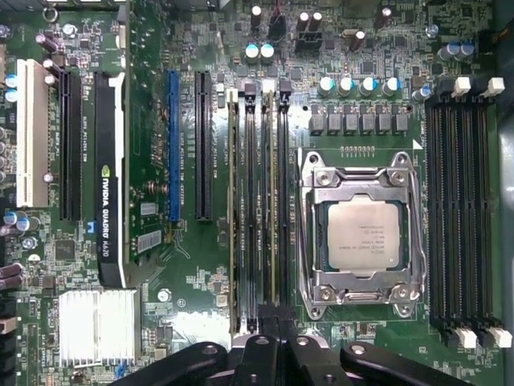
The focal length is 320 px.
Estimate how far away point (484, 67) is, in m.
0.202
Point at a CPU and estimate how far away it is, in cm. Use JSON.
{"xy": [364, 236], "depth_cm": 19.1}
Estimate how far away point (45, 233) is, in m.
0.195
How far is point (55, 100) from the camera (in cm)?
19.6
